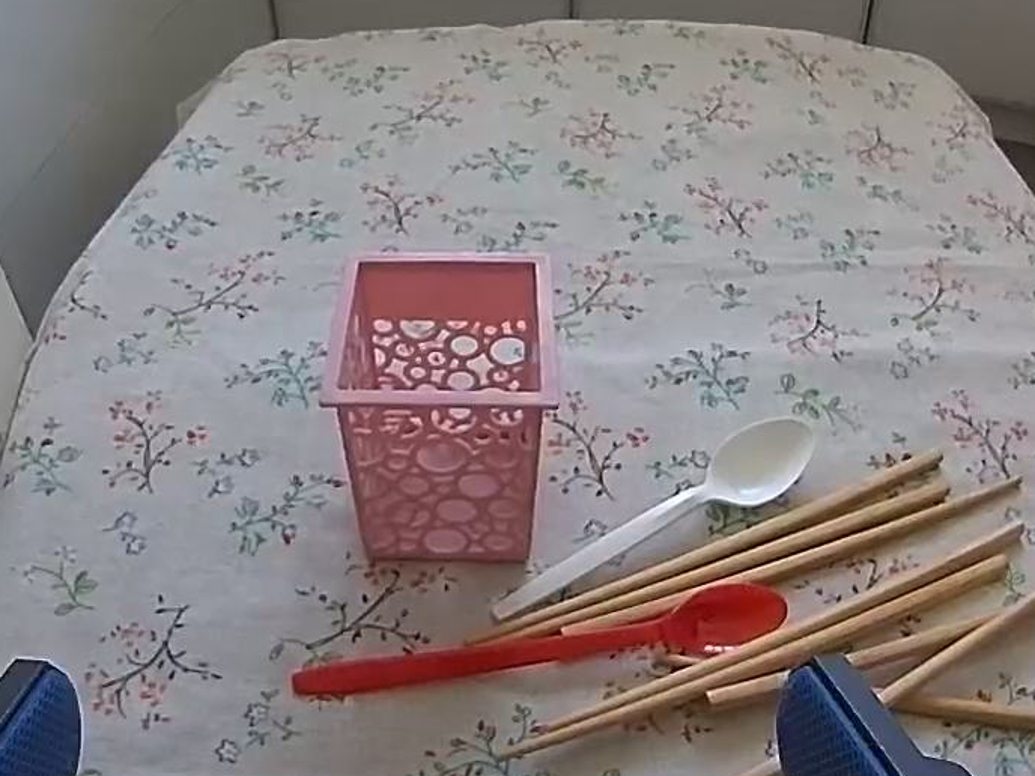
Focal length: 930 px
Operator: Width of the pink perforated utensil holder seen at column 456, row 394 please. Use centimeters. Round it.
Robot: 7 cm
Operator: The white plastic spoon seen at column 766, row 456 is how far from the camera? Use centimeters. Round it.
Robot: 39 cm
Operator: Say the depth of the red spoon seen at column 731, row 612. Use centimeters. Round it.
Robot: 34 cm
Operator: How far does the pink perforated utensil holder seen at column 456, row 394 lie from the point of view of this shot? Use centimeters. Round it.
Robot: 30 cm
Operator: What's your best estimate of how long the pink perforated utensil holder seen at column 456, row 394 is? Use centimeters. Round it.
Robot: 12 cm
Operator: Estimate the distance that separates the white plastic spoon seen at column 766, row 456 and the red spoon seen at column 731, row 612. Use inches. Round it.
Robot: 3 in
